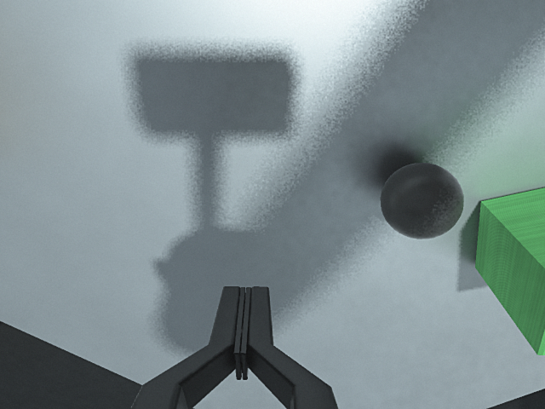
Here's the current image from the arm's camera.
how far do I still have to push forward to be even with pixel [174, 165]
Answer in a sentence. Depth-wise, along the approach, pixel [174, 165] lies in front of the fingers by 7.0 centimeters.
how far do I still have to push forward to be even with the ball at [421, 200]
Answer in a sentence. Depth-wise, along the approach, the ball at [421, 200] lies in front of the fingers by 3.6 centimeters.
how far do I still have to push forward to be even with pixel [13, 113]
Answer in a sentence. Depth-wise, along the approach, pixel [13, 113] lies in front of the fingers by 6.9 centimeters.
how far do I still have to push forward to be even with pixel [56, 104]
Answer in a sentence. Depth-wise, along the approach, pixel [56, 104] lies in front of the fingers by 7.0 centimeters.
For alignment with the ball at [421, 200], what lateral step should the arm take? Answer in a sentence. The lateral shift required before the jaws line up with the ball at [421, 200] is 8.1 centimeters to the right.
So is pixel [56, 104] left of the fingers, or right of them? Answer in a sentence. For alignment with pixel [56, 104], the direction of travel is left.
